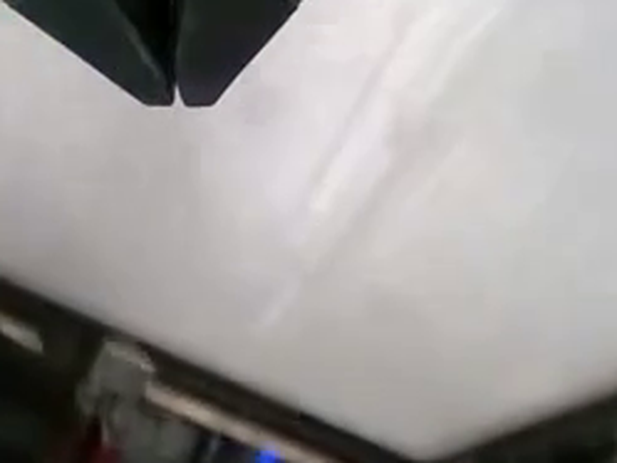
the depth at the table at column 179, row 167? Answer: 48 centimetres
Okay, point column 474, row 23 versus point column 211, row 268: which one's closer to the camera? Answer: Point column 474, row 23
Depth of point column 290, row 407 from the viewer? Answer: 78 centimetres
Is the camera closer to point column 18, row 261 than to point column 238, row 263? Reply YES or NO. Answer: NO
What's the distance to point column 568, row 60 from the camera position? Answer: 32 centimetres
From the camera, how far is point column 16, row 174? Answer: 56 centimetres
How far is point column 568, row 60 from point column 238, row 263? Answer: 30 centimetres
